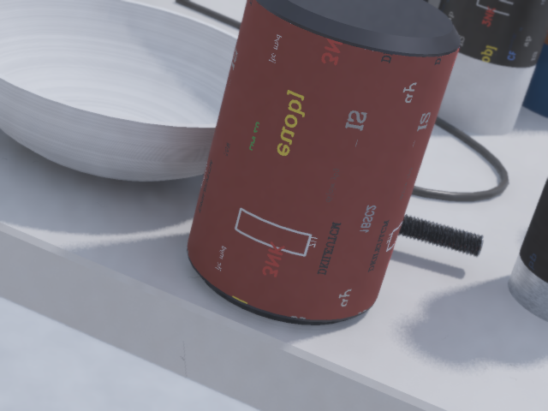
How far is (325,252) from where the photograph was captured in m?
0.411

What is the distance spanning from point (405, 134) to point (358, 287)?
0.196 feet

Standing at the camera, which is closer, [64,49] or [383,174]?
[383,174]

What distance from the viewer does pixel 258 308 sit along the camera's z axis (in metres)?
0.421

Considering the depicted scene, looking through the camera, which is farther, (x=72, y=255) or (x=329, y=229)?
(x=72, y=255)

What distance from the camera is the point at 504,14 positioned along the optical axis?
0.626 meters

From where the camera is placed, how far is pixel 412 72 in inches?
15.27

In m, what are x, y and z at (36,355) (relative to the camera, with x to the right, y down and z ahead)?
(-0.339, 0.214, 1.726)

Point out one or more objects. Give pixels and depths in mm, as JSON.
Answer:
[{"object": "bowl", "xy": [112, 78], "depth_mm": 564}]

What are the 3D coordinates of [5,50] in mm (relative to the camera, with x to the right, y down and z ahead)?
(-119, -68, 535)

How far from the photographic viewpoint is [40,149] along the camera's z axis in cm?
46.8

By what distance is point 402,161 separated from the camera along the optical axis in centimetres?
40.7

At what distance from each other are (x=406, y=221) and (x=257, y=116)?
11.5 cm

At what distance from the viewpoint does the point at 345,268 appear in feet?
1.370

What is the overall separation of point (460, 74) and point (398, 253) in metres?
0.177

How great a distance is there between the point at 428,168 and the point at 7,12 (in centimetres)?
21.3

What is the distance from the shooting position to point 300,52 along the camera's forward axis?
385 millimetres

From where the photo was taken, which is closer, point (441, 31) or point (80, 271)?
point (441, 31)
